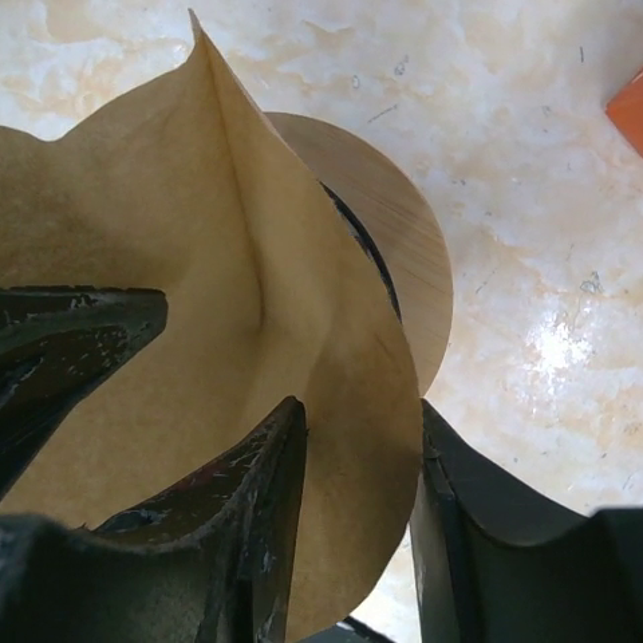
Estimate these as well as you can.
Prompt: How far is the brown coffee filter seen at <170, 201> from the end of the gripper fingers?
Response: ~66 mm.

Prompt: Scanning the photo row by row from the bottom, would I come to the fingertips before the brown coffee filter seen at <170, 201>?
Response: Yes.

